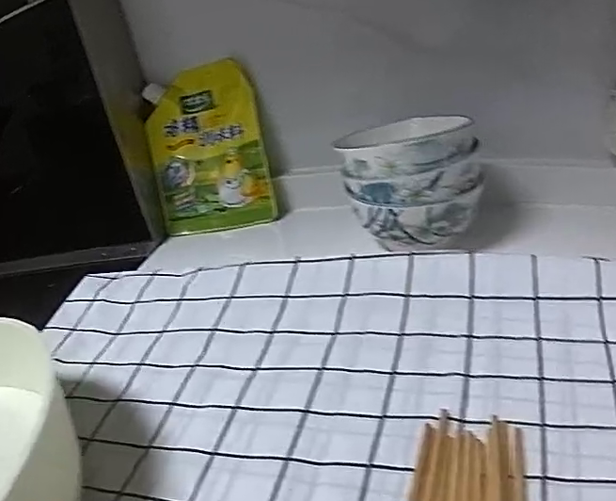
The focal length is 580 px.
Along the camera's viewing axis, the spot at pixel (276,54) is 21.7 in out.
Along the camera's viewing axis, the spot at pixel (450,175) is 16.7 in out.
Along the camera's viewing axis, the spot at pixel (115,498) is 11.7 in out.
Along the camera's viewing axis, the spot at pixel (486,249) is 18.6 in out.
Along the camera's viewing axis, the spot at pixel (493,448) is 11.0 in out.
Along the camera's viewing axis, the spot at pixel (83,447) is 13.4 in out.
